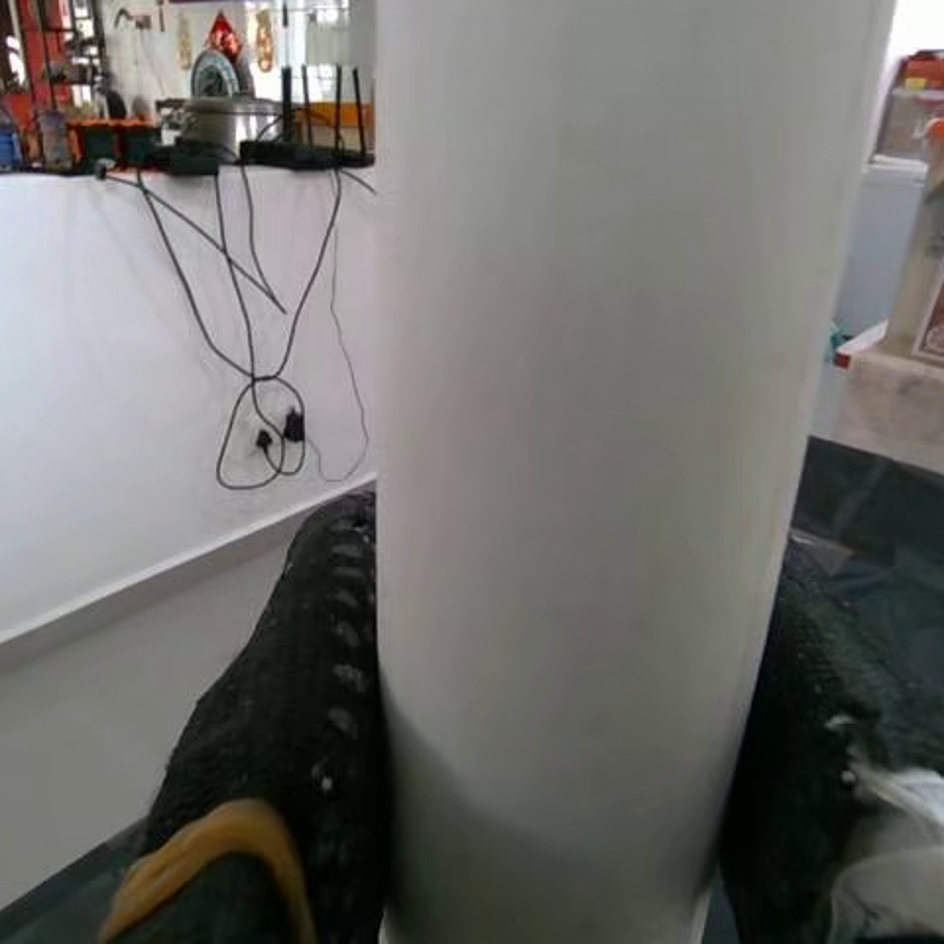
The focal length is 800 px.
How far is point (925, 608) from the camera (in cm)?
51.5
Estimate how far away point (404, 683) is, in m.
0.062
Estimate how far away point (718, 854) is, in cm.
7.0
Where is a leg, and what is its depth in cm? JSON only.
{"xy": [590, 453], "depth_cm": 5.3}
